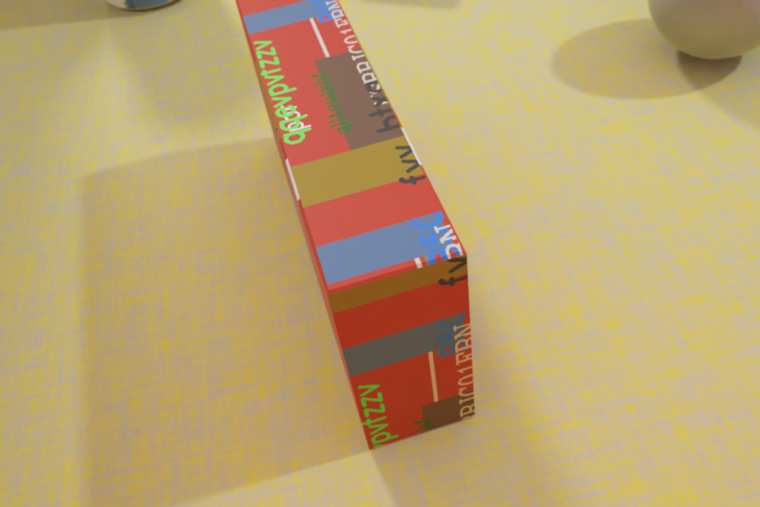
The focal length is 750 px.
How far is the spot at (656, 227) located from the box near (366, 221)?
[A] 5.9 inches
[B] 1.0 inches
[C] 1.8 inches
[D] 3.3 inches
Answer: A
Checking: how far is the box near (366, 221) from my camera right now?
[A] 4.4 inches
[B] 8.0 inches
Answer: B
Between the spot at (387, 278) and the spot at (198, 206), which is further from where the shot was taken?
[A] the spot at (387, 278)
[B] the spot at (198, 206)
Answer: B
